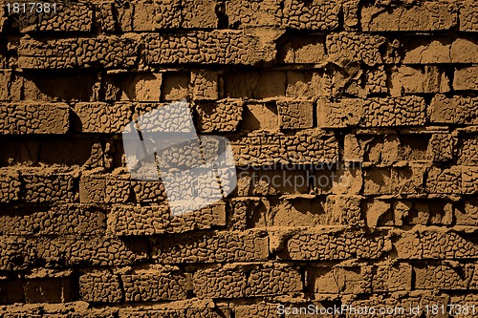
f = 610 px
**Question:** Distance from the mud brick seen at column 204, row 47 to pixel column 314, row 110? Answer in metres.
**Answer:** 0.25

**Question:** What's the camera depth reading for the mud brick seen at column 204, row 47? Answer in metres.
**Answer:** 1.18

**Question:** How far from the camera would you say pixel column 288, row 192 is? Answer in metres.
**Answer:** 1.22

**Question:** Pixel column 475, row 173 to pixel column 290, row 137, how far? Answer in metres.
**Answer:** 0.38

**Question:** What's the z-distance of pixel column 314, row 110 from the camera? Answer in metres.
**Answer:** 1.20

**Question:** What distance separates pixel column 475, row 173 from the camera? Answer in metres.
**Answer:** 1.21

